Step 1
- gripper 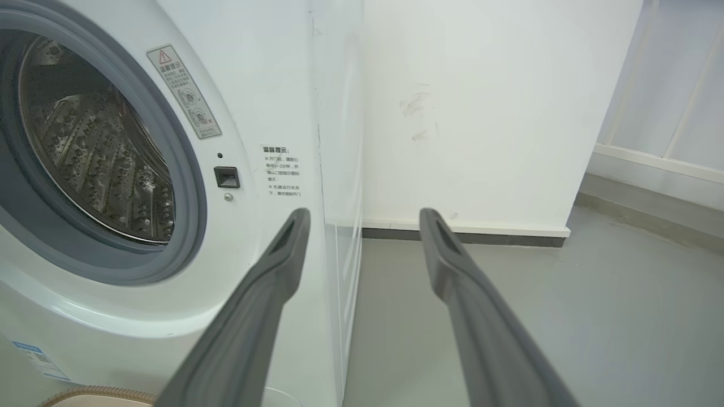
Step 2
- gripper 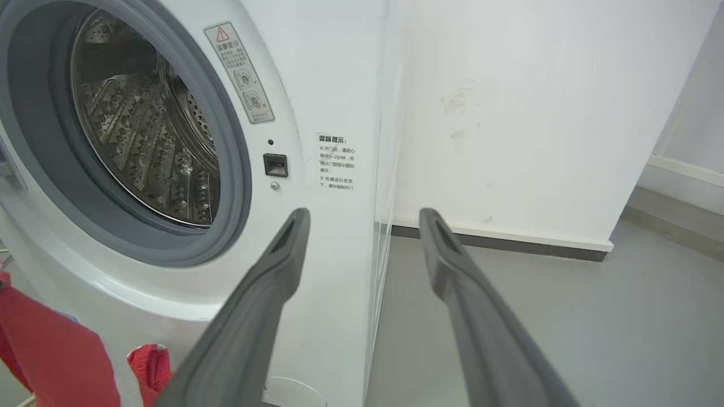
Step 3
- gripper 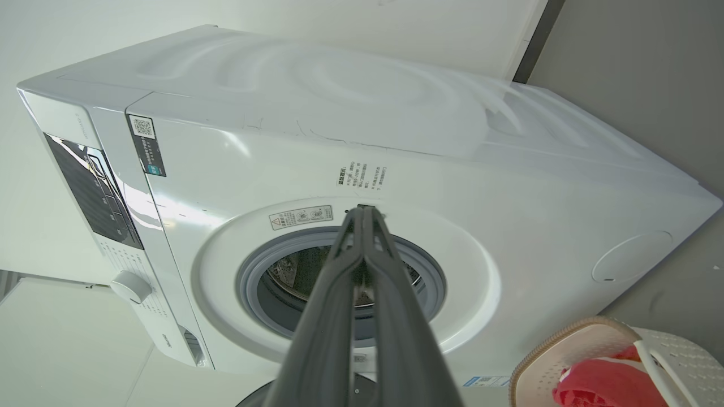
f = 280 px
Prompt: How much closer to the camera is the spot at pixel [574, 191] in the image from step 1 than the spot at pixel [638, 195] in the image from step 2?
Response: 11.7 inches.

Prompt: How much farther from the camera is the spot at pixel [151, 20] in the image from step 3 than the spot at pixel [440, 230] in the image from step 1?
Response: 24.2 inches.

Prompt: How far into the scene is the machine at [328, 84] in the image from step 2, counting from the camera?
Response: 8.1 inches.

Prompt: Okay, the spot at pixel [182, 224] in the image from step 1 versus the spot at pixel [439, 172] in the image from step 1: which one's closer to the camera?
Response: The spot at pixel [182, 224] in the image from step 1.

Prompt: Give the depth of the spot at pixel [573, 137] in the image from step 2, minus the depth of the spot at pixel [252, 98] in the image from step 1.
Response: 20.5 inches.

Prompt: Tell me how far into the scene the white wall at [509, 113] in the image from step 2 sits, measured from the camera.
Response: 29.6 inches.

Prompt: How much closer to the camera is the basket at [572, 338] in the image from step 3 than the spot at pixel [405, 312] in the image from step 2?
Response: 11.7 inches.

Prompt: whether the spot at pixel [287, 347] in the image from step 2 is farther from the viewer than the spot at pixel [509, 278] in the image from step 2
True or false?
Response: False.

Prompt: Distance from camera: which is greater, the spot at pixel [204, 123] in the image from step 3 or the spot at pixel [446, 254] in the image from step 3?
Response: The spot at pixel [446, 254] in the image from step 3.

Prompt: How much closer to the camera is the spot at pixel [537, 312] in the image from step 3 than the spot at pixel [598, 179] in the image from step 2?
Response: 12.1 inches.

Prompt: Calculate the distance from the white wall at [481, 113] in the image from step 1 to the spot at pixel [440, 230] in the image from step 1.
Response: 31.8 inches.

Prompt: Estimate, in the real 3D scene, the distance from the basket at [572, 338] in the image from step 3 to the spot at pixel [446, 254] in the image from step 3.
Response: 9.5 inches.

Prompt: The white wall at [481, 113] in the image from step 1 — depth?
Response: 31.3 inches.

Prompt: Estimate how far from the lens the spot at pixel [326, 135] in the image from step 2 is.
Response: 8.9 inches.

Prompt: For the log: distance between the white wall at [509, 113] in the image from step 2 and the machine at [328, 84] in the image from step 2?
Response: 28.0 inches.

